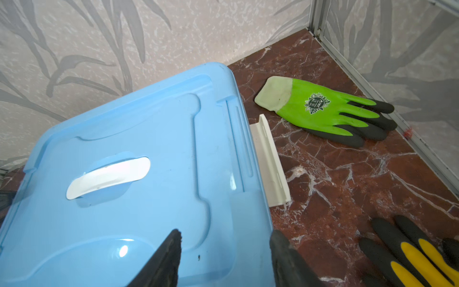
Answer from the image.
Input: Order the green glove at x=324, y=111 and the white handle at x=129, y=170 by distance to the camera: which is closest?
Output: white handle
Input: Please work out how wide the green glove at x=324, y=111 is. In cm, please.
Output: 9.4
